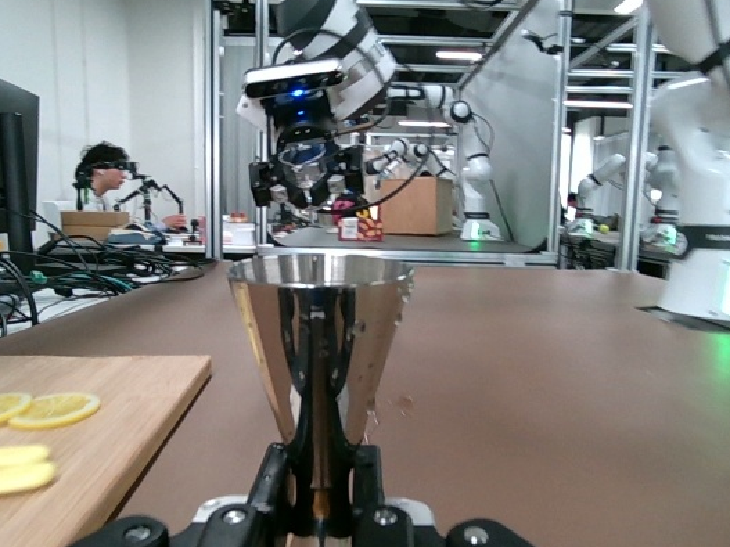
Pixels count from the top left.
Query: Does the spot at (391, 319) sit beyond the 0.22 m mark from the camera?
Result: No
